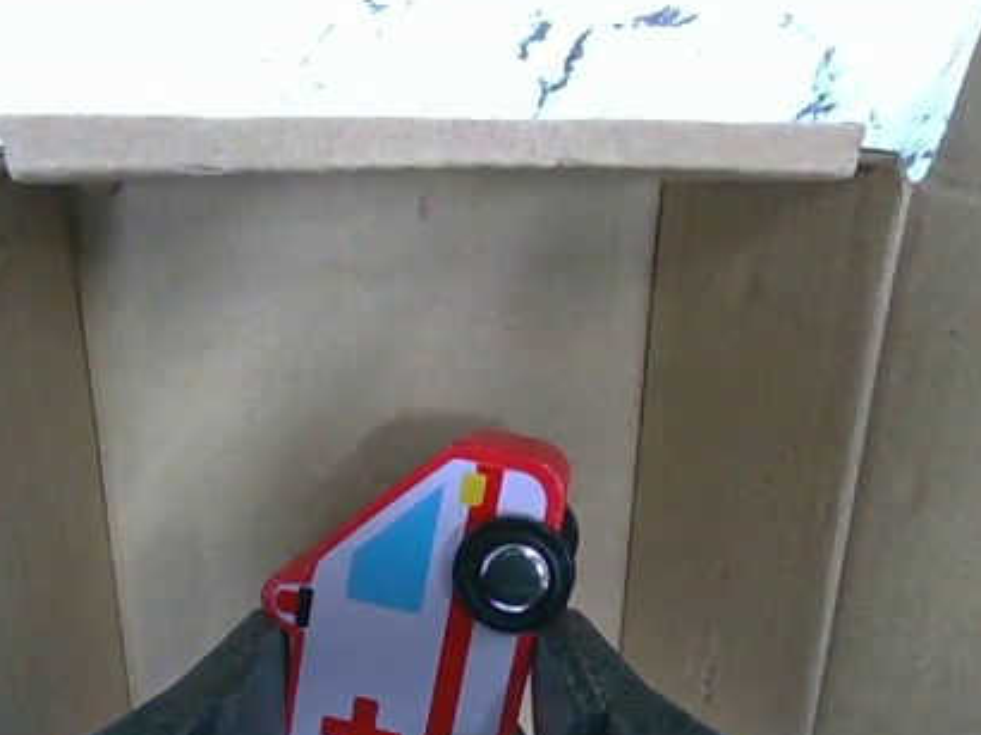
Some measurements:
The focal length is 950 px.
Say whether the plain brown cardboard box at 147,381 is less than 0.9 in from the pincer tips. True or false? False.
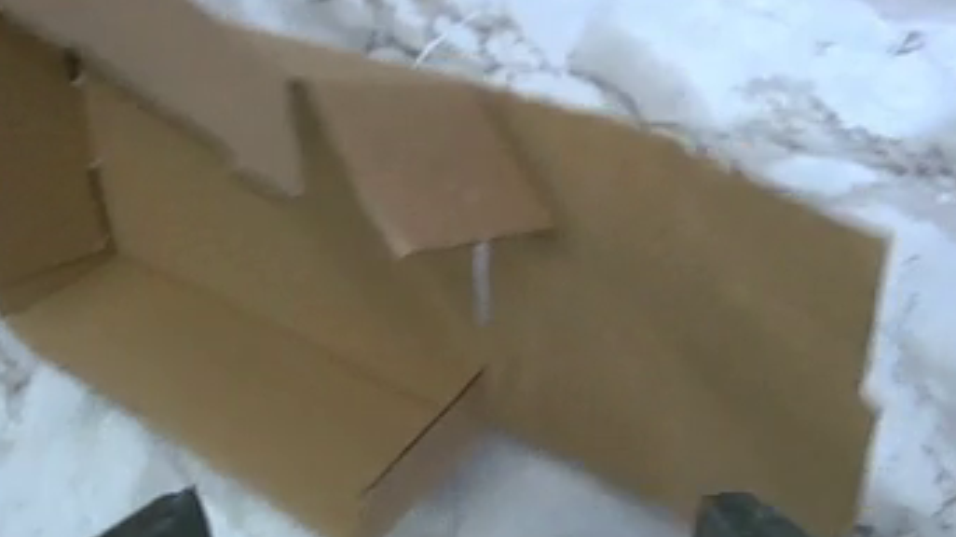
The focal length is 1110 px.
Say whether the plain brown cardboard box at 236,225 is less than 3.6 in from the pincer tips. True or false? False.
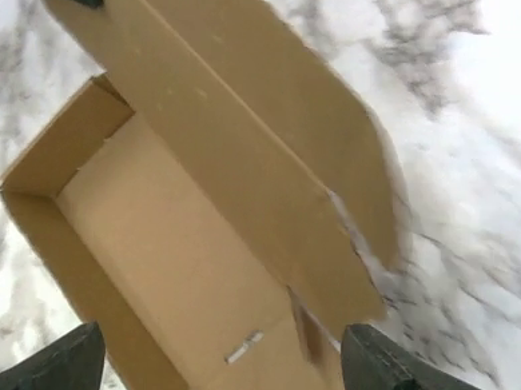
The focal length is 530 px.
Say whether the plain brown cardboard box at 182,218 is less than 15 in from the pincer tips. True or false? True.
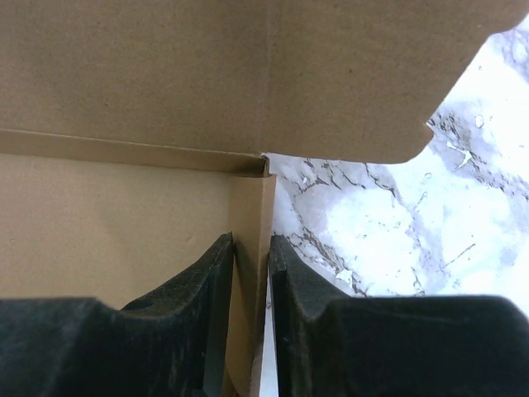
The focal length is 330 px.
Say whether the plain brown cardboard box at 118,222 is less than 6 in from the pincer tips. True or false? True.
